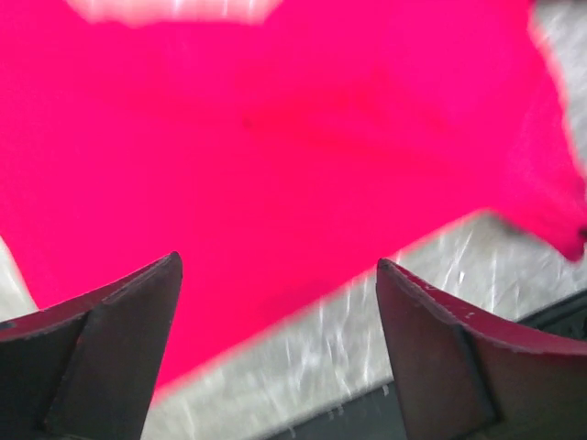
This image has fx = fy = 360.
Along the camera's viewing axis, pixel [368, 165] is 37 cm out.
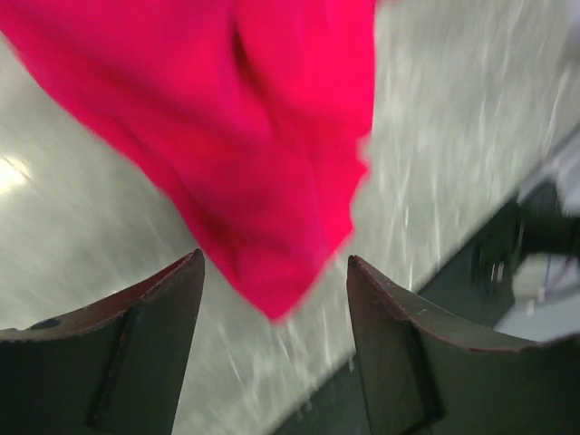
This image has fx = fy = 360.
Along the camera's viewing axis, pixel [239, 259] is 25 cm out.
